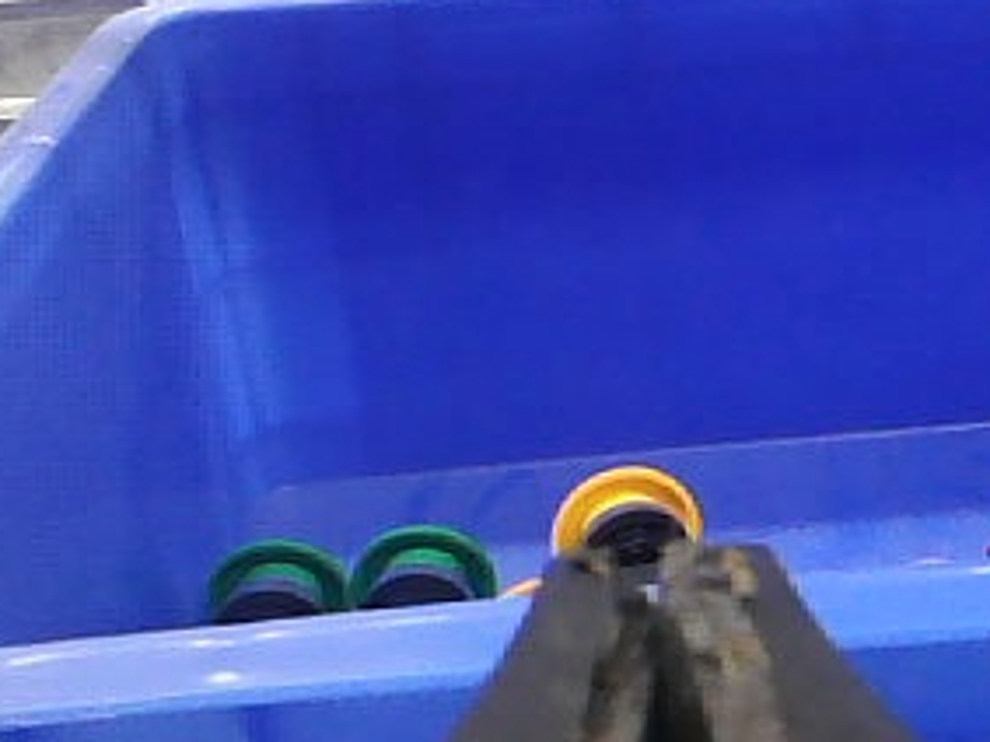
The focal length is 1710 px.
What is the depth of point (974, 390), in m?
0.546
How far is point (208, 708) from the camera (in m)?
0.205
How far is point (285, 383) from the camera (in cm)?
52.9
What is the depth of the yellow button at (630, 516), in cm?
42.8
